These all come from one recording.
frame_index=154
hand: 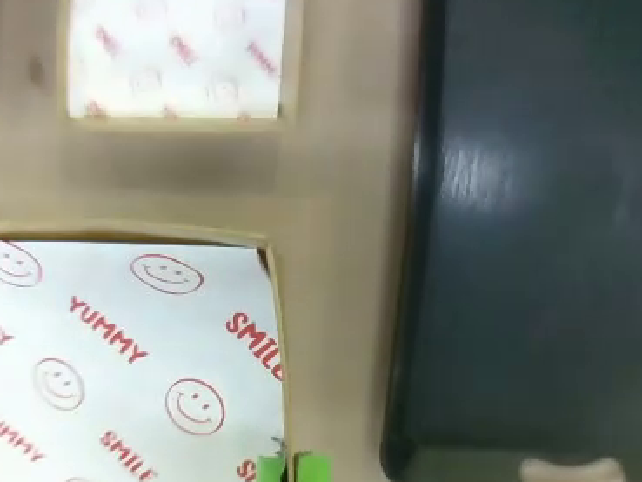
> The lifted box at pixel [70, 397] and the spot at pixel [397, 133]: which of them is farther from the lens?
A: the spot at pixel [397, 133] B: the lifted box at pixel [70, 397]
A
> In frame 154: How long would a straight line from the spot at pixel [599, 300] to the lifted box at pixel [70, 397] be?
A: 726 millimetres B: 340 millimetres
B
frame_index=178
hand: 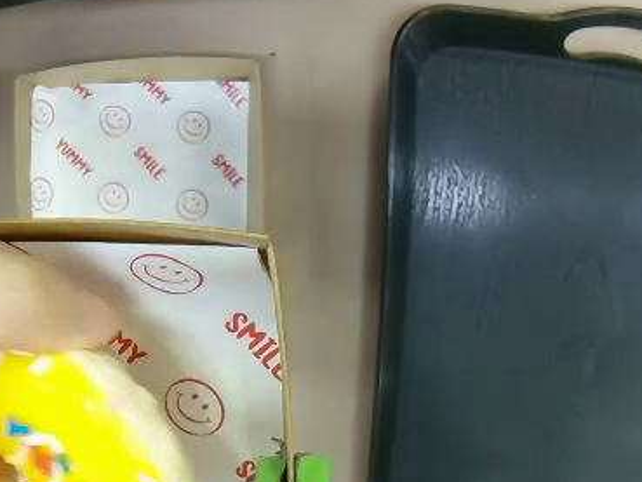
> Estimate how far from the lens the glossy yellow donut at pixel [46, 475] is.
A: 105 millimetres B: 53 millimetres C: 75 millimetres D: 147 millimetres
D
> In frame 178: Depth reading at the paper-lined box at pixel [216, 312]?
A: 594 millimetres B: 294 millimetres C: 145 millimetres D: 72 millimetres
C
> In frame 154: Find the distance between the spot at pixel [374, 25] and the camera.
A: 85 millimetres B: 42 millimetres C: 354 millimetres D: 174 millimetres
C
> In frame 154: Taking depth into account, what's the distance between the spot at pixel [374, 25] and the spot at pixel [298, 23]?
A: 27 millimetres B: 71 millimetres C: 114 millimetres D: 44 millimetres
D
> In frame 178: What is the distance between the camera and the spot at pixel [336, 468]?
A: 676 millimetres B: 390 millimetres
B
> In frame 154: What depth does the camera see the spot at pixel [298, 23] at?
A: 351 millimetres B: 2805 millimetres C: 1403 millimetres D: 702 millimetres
A
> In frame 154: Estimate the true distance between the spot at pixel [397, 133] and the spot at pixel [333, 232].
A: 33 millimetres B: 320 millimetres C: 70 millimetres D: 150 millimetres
C
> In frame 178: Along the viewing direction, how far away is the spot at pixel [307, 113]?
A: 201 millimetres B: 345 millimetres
B
